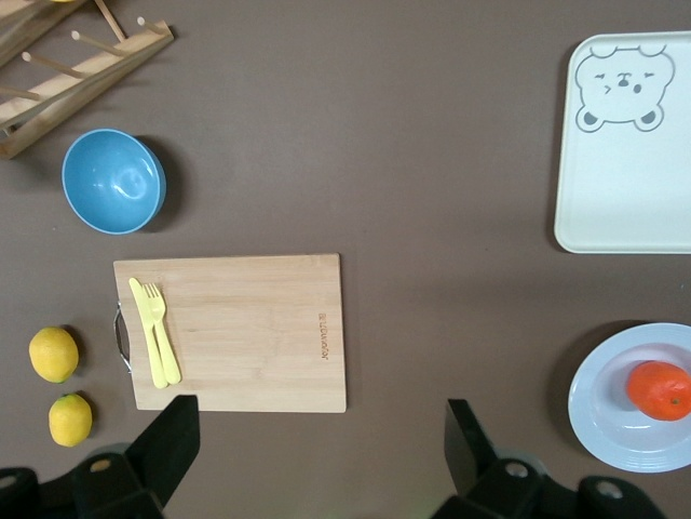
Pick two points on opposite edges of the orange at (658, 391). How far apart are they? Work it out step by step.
True size ≈ 7.4 cm
Edge pixels: (658, 361), (658, 418)
Size in the image = 418 - 361 = 57 px
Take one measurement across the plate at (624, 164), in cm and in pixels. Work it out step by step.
True size ≈ 26.8 cm
Edge pixels: (622, 35), (622, 252)
Size in the image = 252 - 35 = 217 px
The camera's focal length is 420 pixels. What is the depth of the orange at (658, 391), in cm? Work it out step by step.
Distance = focal length * true size / size in the image = 420 * 7.4 / 57 = 54.5 cm
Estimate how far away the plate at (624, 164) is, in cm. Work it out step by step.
Distance = focal length * true size / size in the image = 420 * 26.8 / 217 = 51.9 cm
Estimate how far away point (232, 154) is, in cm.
57.1
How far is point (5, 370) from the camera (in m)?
0.670
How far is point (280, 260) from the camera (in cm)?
58.2
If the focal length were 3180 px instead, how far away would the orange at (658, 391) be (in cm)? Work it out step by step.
Distance = focal length * true size / size in the image = 3180 * 7.4 / 57 = 412.8 cm
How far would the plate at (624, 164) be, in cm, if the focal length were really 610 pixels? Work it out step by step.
Distance = focal length * true size / size in the image = 610 * 26.8 / 217 = 75.3 cm
